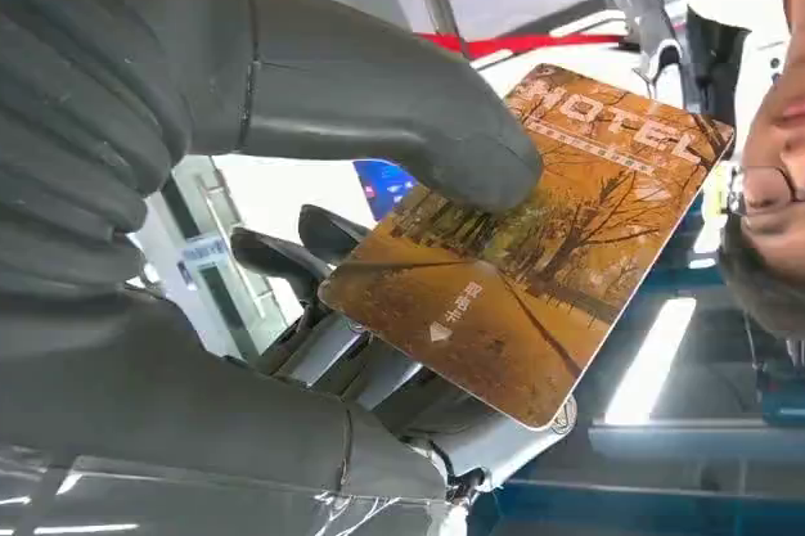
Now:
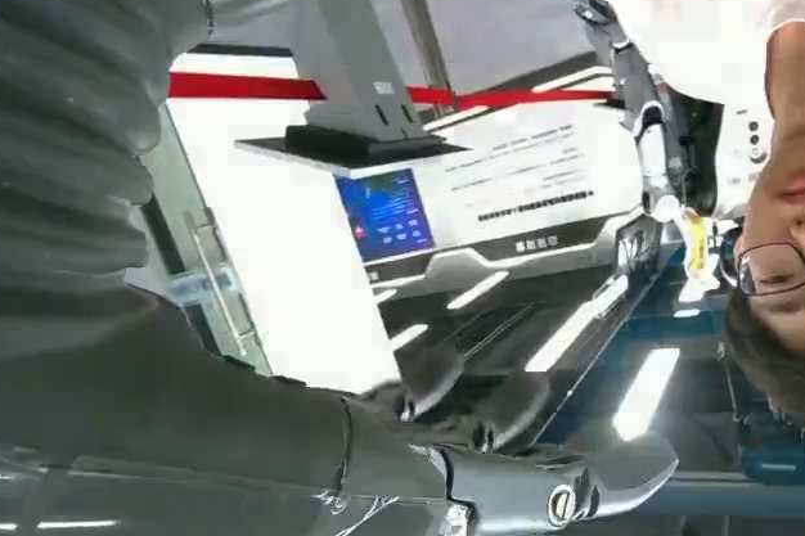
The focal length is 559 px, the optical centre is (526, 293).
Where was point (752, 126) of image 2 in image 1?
[774, 63]
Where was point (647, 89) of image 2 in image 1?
[663, 27]
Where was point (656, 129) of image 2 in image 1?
[673, 69]
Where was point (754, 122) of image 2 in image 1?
[775, 59]
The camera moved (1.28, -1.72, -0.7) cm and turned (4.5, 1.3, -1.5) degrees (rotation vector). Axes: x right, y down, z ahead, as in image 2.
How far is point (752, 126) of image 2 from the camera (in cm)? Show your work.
Same point in image 1: (774, 63)
Lens distortion: small
Without the rotation = (774, 63) rotated by (-4.5, -1.3, 1.5) degrees = (757, 121)
Parallax in x = 757 - 752 = 5 px, too small to triangulate
Depth by eye ≈ 170.2 cm
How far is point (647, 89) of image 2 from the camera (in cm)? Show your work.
Same point in image 1: (663, 27)
Lens distortion: small
Without the rotation = (663, 27) rotated by (-4.5, -1.3, 1.5) degrees = (651, 84)
Parallax in y = 84 - 89 = -5 px, too small to triangulate
Depth by eye ≈ 172.0 cm
